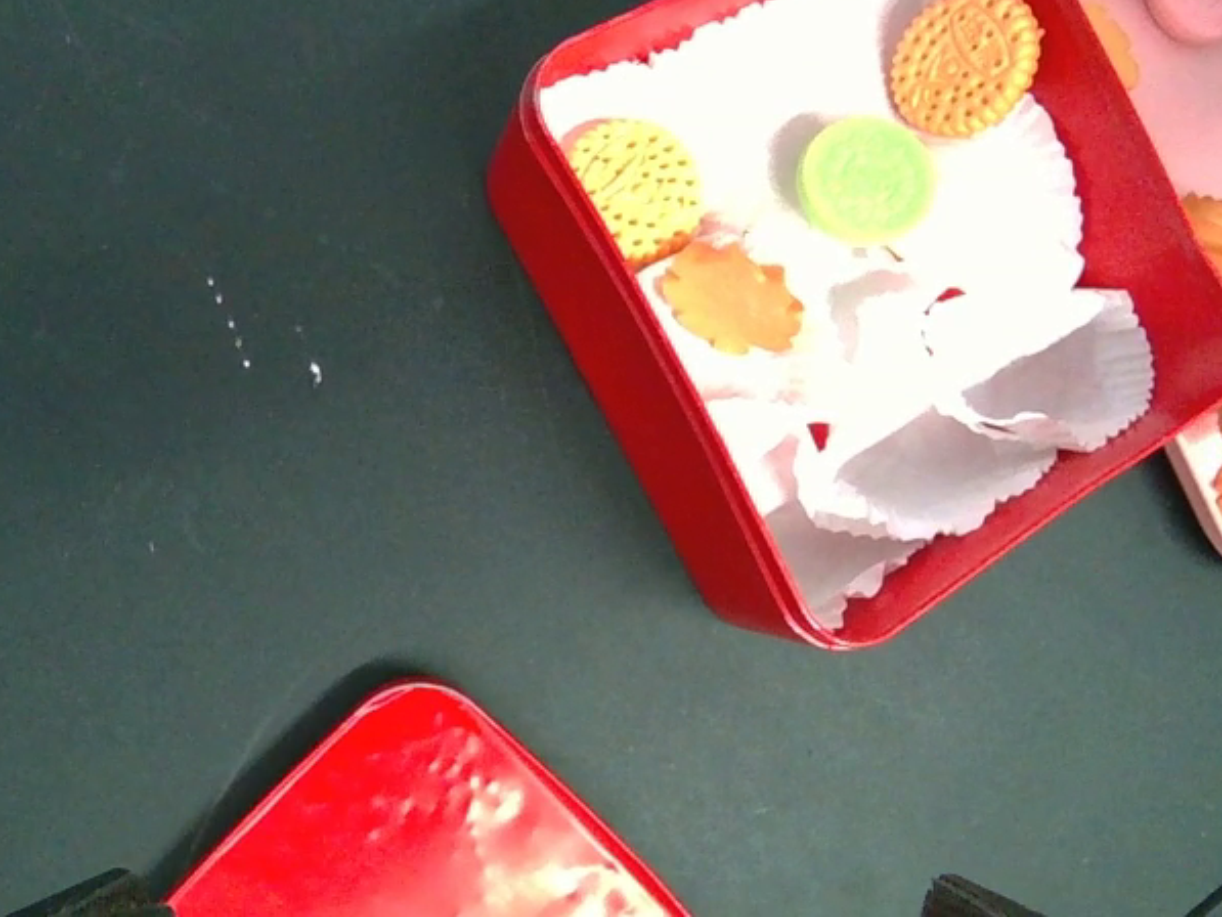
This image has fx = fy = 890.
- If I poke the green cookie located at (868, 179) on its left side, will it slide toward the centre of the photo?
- No
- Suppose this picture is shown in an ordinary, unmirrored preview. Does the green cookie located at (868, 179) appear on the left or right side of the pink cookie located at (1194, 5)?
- Left
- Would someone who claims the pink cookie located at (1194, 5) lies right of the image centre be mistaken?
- No
